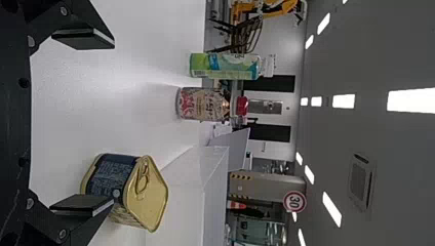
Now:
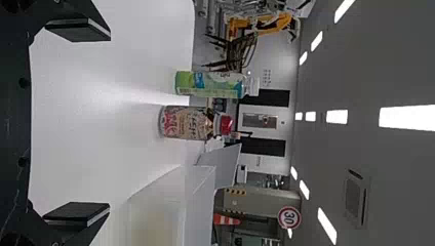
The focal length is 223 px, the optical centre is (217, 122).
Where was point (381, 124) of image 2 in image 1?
[389, 108]
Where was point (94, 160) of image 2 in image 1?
[122, 138]
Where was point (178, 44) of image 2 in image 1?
[191, 26]
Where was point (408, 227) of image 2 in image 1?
[414, 209]
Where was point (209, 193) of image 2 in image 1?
[224, 174]
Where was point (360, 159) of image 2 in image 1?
[367, 143]
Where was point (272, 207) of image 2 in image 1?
[277, 192]
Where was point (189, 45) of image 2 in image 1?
[201, 27]
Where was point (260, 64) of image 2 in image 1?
[264, 48]
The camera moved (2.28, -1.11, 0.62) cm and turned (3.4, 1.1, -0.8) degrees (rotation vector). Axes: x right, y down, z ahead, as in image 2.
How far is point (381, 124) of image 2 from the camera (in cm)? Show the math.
Same point in image 1: (389, 108)
Lens distortion: small
Without the rotation = (389, 108) rotated by (-3.4, -1.1, 0.8) degrees = (382, 124)
Shift in x = 382 − 381 = 1 px, too small to triangulate
Estimated depth ≈ 318.4 cm
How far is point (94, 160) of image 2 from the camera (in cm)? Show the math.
Same point in image 1: (122, 138)
Lens distortion: small
Without the rotation = (122, 138) rotated by (-3.4, -1.1, 0.8) degrees = (116, 150)
Shift in x = 116 − 94 = 22 px
Pixels from centre = 116 − 217 = -101 px
Depth = (focal length × move right − pixels from centre × move ahead) / shift = (223 × 2.28 − (-101) × 0.62) / 22 = (508.44 − (-62.62)) / 22 = 571.06 / 22 = 26.0 cm
